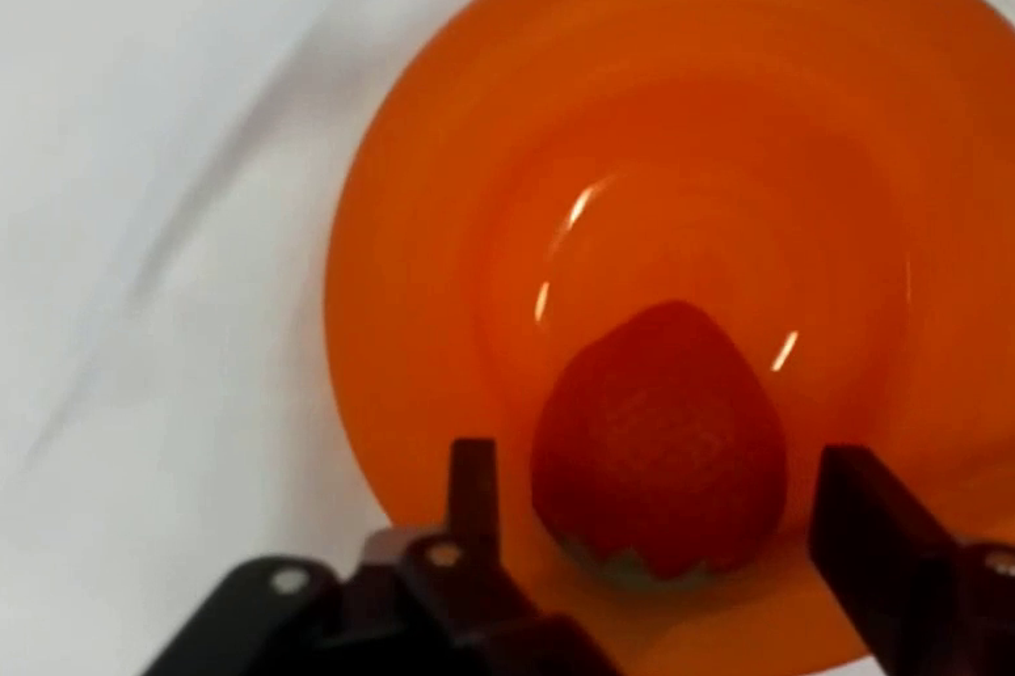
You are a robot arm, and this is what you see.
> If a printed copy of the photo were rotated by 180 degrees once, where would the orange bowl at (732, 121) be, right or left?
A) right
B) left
B
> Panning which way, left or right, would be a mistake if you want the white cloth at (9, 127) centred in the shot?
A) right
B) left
A
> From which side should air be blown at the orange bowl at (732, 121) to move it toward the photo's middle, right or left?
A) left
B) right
B
